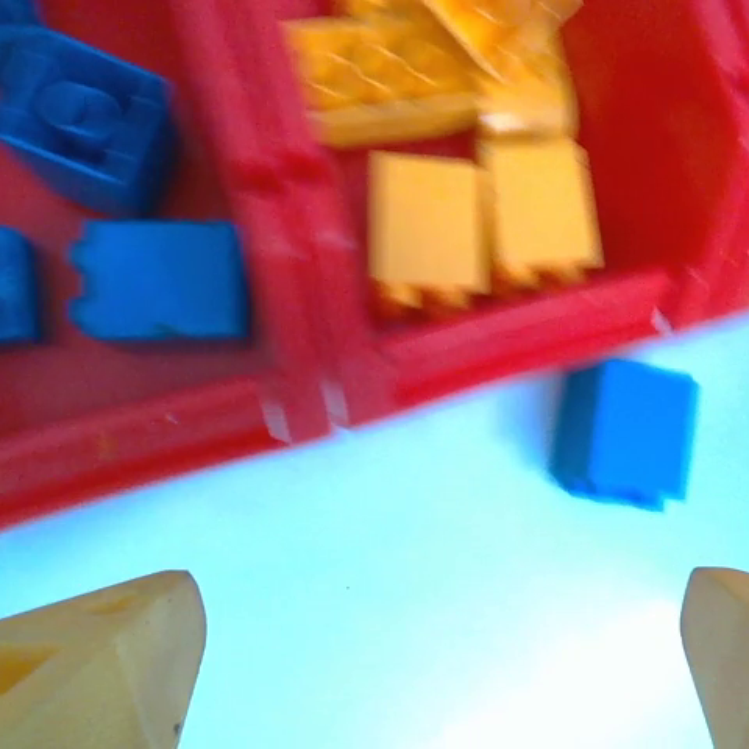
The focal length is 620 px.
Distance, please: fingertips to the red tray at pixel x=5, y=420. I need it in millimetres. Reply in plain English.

The distance separating the red tray at pixel x=5, y=420 from the fingertips is 158 mm.

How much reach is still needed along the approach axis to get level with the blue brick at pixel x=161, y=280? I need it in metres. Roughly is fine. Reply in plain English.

In the gripper's forward direction, the gap from the tips to the blue brick at pixel x=161, y=280 measures 0.09 m.

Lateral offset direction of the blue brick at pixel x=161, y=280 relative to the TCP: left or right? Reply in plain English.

Relative to my fingers, the blue brick at pixel x=161, y=280 is on my left.

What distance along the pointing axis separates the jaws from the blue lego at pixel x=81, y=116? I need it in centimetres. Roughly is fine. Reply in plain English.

In the pointing direction, the distance still to close between the jaws and the blue lego at pixel x=81, y=116 is 11 cm.

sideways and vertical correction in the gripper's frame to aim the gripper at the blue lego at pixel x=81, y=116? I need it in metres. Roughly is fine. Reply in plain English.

Aligning the claw with the blue lego at pixel x=81, y=116 in the gripper frame takes 0.10 m to the left and 0.06 m up.

